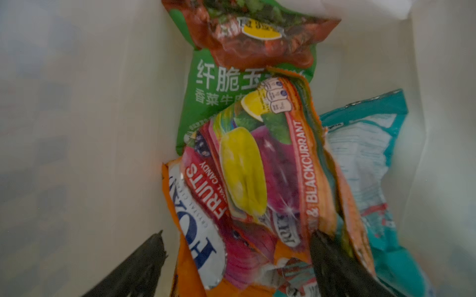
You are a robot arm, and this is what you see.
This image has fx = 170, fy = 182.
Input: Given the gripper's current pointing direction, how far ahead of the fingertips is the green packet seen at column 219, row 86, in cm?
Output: 6.3 cm.
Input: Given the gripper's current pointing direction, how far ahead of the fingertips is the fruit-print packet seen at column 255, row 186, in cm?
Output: 0.9 cm.
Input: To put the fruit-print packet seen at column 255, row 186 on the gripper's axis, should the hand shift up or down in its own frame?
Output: Up.
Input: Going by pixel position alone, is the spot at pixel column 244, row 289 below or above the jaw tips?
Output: Below.
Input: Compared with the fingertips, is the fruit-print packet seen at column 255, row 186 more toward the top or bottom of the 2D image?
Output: Top.
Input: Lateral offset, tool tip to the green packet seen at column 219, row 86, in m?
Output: Left by 0.014 m.
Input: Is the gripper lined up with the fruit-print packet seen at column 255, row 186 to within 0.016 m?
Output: No.
